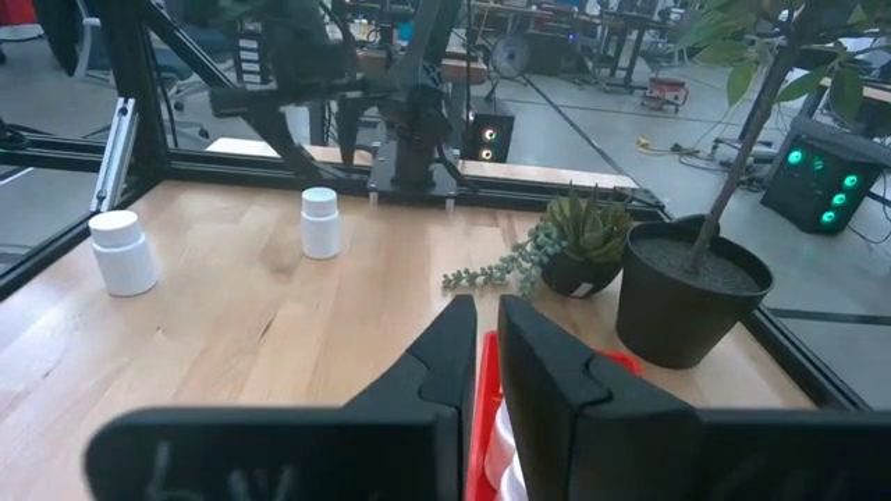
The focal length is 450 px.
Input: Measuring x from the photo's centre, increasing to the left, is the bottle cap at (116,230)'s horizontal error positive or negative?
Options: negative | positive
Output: positive
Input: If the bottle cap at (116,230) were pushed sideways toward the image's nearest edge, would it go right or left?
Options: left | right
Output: left
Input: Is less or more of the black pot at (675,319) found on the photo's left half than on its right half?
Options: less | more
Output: less
